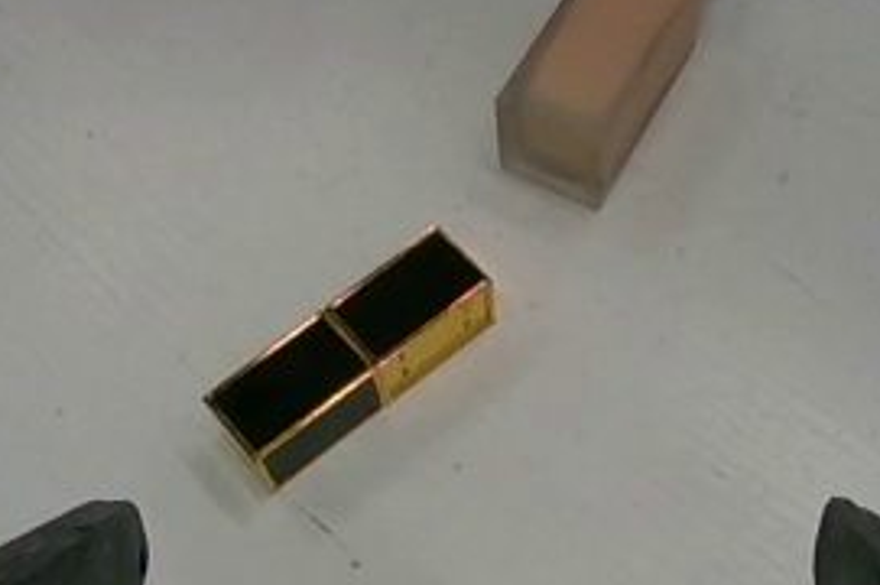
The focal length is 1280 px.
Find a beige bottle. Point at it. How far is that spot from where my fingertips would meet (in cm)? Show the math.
Where the fingertips would meet: pixel (476, 538), depth ≈ 14.9 cm
Beige bottle: pixel (576, 108), depth ≈ 33.2 cm
Ahead = object depth − fingertip depth = 33.2 − 14.9 = 18.3 cm
Right of the fingertips ≈ 1.8 cm
Down from the fingertips ≈ -9.1 cm
Total distance = √(ahead² + right² + down²) = √(18.3² + 1.8² + (-9.1)²) = 20.5 cm
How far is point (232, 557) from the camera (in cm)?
31.4
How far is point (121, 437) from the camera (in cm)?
32.8
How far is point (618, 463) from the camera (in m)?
0.322
